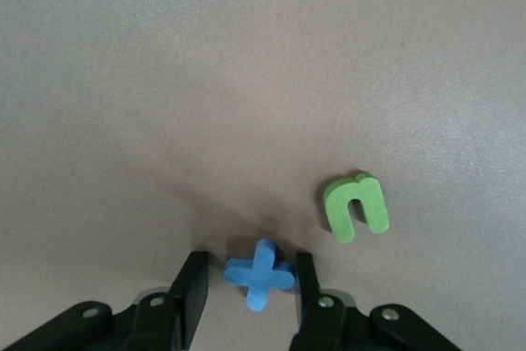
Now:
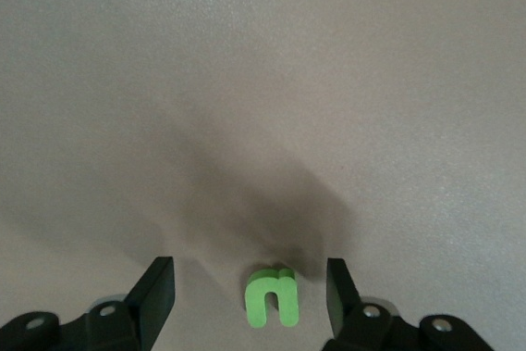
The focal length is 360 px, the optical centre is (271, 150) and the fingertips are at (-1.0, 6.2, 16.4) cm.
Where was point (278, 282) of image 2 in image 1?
[359, 186]
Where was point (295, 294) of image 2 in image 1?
[380, 195]
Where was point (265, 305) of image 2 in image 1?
[349, 215]
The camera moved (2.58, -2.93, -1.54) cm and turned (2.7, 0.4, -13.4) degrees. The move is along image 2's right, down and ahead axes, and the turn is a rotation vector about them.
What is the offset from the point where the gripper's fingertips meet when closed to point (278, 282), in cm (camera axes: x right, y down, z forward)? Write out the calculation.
In image 1: (359, 186)
Lens distortion: small
With the camera's turn undone = (359, 186) rotated by (-2.7, -0.4, 13.4) degrees = (344, 222)
Disparity in x = 344 - 278 = 66 px
Pixels from centre = 344 - 271 = 73 px
Depth = (focal length * move right - pixels from centre * move ahead) / disparity = (360 * 2.58 - 73 * (-1.54)) / 66 = (928.8 - (-112.42)) / 66 = 1041.22 / 66 = 15.8 cm
Right of the camera = (x - centre x) * depth / focal length = (278 - 271) * 15.8 / 360 = 0.3 cm
Down from the camera = (y - centre y) * depth / focal length = (282 - 150) * 15.8 / 360 = 5.8 cm
Offset = (right, down, depth) - fingertips = (0.3, 5.8, 15.8) - (-1.0, 6.2, 16.4) = (1.3, -0.4, -0.6) cm
Between the fingers? yes
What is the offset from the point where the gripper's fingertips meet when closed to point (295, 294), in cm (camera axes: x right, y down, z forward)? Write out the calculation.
In image 1: (380, 195)
Lens distortion: small
With the camera's turn undone = (380, 195) rotated by (-2.7, -0.4, 13.4) degrees = (363, 236)
Disparity in x = 363 - 295 = 68 px
Pixels from centre = 363 - 271 = 92 px
Depth = (focal length * move right - pixels from centre * move ahead) / disparity = (360 * 2.58 - 92 * (-1.54)) / 68 = (928.8 - (-141.68)) / 68 = 1070.48 / 68 = 15.7 cm
Right of the camera = (x - centre x) * depth / focal length = (295 - 271) * 15.7 / 360 = 1.0 cm
Down from the camera = (y - centre y) * depth / focal length = (294 - 150) * 15.7 / 360 = 6.3 cm
Offset = (right, down, depth) - fingertips = (1.0, 6.3, 15.7) - (-1.0, 6.2, 16.4) = (2.0, 0.1, -0.7) cm
Between the fingers? maybe
